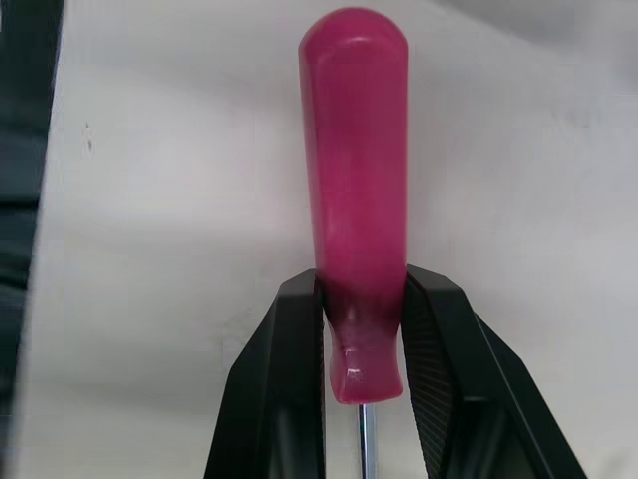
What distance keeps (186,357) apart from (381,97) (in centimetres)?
9.0

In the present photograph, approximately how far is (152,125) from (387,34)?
63 mm

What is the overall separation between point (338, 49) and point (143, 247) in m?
0.074

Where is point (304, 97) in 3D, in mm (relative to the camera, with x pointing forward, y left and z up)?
(79, 4, 29)

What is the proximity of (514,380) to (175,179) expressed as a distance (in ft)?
0.295

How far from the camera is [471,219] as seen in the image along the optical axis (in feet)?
0.344

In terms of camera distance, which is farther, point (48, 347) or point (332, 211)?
point (48, 347)

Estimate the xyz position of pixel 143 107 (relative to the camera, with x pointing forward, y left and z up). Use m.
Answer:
(0.099, 0.046, 0.034)

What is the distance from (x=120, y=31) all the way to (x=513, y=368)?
11.2 centimetres

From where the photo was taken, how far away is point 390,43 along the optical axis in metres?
0.072

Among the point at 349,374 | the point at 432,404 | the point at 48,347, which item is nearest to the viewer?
the point at 432,404

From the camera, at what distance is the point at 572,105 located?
10.4cm

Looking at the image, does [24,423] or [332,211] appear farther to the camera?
[24,423]

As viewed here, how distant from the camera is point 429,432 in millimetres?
72

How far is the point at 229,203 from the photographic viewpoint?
0.104m

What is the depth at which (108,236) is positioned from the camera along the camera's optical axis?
10.6 centimetres

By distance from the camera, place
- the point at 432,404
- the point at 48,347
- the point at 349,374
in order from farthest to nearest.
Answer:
the point at 48,347 → the point at 349,374 → the point at 432,404

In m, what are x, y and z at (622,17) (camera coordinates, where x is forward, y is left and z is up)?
(0.099, -0.077, 0.057)

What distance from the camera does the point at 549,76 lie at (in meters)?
0.101

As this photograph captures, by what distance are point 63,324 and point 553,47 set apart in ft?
0.505

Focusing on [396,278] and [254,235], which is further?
[254,235]

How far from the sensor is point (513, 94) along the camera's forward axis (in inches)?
3.97

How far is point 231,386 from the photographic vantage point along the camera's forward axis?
6.3 centimetres
